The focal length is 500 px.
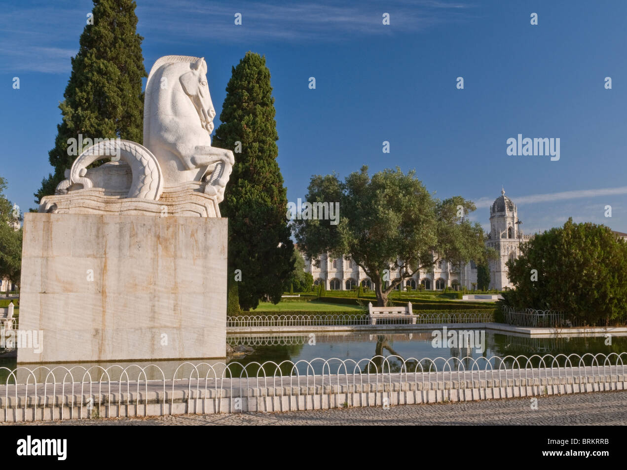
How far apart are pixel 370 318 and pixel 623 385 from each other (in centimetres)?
916

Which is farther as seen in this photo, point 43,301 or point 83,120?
point 83,120

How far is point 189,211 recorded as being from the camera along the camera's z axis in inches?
331

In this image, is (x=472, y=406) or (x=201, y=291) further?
(x=201, y=291)

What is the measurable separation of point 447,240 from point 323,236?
5068 mm

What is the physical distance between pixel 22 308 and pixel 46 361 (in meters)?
0.89

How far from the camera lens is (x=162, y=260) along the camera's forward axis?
803 cm

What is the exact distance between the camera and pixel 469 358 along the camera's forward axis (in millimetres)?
8395

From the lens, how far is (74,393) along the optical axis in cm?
513

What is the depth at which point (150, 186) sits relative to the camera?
8293 millimetres

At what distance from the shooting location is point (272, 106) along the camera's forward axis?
62.1ft

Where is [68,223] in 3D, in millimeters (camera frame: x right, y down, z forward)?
(-3832, -185, 7787)

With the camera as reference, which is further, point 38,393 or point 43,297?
point 43,297

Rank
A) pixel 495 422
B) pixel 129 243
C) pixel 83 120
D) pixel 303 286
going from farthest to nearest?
pixel 303 286, pixel 83 120, pixel 129 243, pixel 495 422

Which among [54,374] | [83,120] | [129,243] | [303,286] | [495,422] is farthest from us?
[303,286]

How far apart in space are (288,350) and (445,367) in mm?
3241

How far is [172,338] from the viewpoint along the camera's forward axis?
7985 millimetres

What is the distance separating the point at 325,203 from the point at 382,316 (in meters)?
6.74

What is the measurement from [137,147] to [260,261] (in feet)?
30.7

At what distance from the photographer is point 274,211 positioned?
17779 mm

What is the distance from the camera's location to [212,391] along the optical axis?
534cm

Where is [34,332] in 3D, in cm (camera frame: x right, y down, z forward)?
(-423, 147, 753)

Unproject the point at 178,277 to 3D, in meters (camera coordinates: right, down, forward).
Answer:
(-2.18, 0.69, 8.07)
